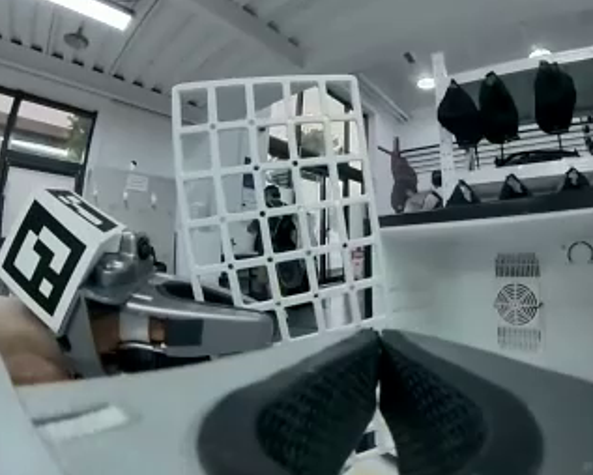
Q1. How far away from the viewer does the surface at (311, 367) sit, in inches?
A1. 3.3 inches

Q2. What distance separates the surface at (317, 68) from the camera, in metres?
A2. 2.239 metres

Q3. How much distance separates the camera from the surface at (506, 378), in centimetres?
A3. 6.1 centimetres

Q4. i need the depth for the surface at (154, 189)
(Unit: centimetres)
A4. 297.3 centimetres

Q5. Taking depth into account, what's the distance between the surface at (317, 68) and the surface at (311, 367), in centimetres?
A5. 264.5 centimetres

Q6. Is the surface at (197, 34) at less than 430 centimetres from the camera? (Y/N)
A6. Y

